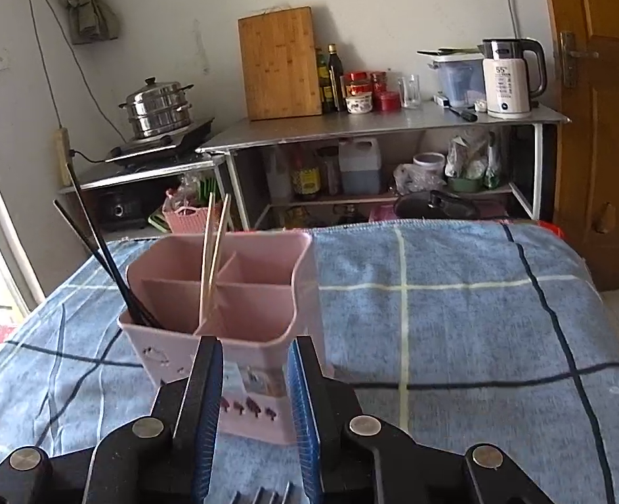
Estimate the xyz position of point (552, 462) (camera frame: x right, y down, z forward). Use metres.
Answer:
(0.186, 0.152, 0.229)

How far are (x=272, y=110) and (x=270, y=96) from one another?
5.5 cm

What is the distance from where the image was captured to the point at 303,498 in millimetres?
252

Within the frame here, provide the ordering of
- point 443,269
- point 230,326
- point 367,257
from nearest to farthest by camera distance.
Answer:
point 230,326, point 443,269, point 367,257

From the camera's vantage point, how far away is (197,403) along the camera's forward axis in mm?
87

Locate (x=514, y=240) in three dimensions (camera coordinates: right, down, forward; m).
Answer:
(0.286, -0.015, 0.508)

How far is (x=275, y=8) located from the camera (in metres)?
1.42

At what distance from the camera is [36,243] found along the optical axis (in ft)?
4.22

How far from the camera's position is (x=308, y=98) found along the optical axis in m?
1.50

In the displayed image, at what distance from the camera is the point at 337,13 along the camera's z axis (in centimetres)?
139.0

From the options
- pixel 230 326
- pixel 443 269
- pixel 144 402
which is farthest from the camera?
pixel 443 269

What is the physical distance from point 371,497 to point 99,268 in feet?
2.24

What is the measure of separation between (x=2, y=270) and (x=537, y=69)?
2.00 meters

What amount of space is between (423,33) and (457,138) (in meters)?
0.45

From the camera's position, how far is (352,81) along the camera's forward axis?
1458 millimetres

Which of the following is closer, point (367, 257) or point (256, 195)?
point (367, 257)

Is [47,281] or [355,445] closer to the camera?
[355,445]

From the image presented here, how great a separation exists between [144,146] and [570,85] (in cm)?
150.0

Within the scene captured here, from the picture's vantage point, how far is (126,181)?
4.423ft

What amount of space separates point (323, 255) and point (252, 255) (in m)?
0.23

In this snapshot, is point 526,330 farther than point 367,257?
No

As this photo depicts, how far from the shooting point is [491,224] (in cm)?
54.0

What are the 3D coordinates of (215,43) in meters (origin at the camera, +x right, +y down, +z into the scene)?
(-0.373, -0.886, 1.515)
